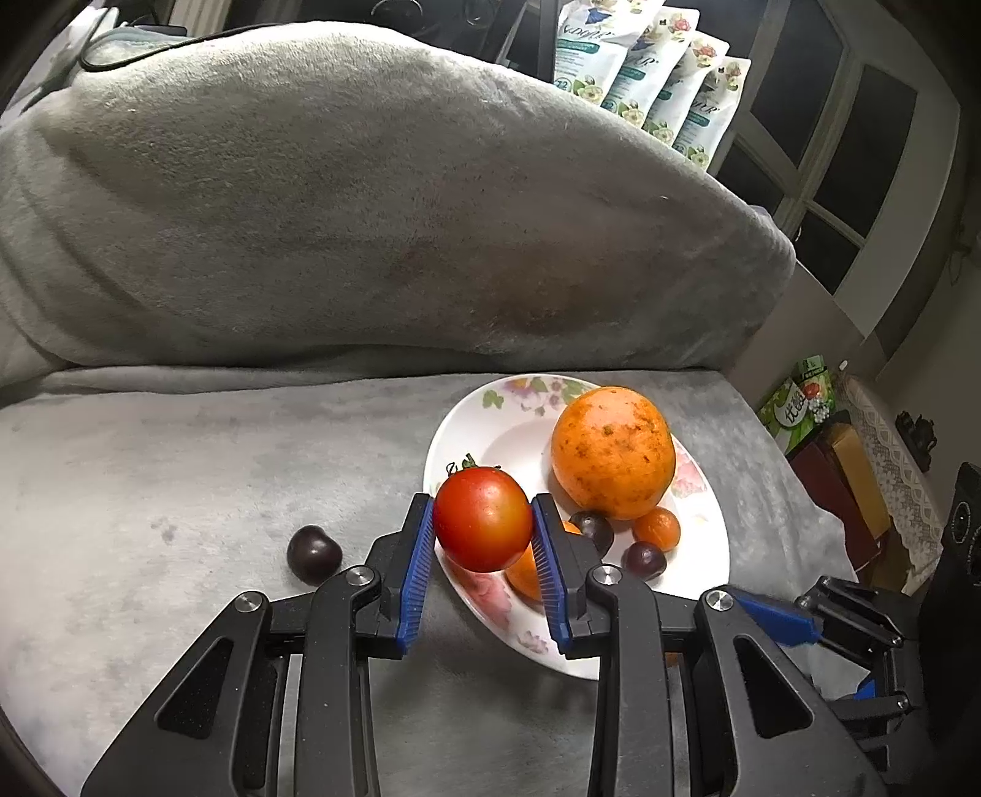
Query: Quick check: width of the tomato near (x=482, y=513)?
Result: Just about 30 mm.
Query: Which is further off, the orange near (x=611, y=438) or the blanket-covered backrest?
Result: Farther: the orange
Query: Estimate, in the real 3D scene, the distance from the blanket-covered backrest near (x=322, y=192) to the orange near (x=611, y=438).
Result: They're about 173 mm apart.
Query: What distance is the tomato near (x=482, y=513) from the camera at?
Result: It's 103 mm away.
